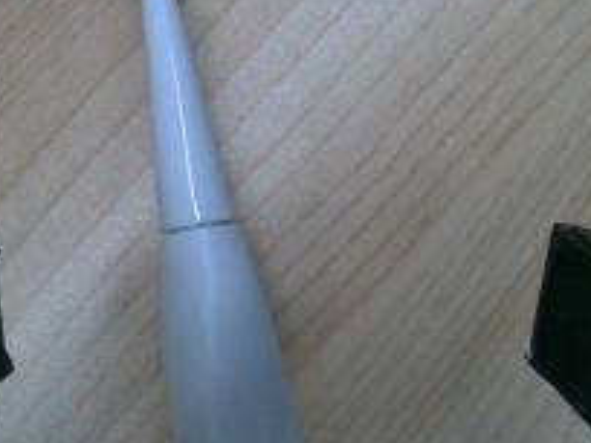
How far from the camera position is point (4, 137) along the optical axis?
0.14 meters

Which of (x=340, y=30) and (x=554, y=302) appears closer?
(x=554, y=302)

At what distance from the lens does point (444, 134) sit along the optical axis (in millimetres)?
144

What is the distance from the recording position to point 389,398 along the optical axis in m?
0.14

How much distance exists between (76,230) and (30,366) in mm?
33

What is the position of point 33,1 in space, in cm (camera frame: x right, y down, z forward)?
(-6.2, -5.2, 14.1)

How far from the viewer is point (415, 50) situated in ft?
0.47

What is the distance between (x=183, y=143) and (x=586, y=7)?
0.307ft

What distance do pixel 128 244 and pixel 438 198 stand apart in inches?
2.72

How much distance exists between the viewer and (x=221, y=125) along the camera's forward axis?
0.14 m

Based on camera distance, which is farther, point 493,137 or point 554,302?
point 493,137

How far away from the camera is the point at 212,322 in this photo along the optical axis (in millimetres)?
119

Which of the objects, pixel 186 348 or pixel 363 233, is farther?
pixel 363 233

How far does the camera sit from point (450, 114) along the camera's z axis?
14.4 cm

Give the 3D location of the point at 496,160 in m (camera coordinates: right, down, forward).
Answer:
(0.043, -0.013, 0.144)

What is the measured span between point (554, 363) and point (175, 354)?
0.07 metres

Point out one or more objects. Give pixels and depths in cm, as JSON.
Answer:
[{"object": "white electric toothbrush", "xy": [210, 308], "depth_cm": 11.9}]

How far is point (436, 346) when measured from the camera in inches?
5.55
